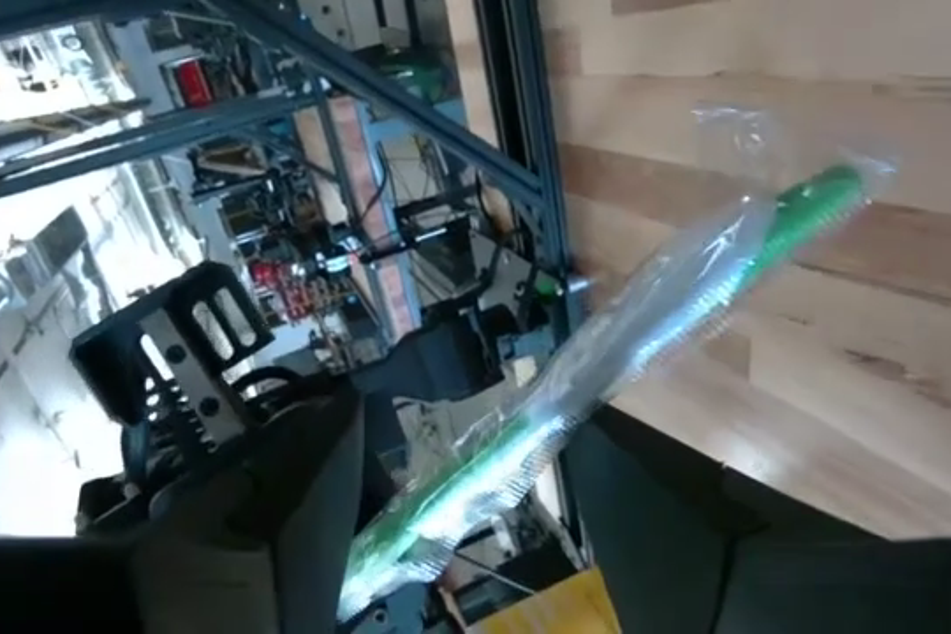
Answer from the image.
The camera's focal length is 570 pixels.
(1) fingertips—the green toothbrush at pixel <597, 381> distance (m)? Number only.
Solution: 0.026
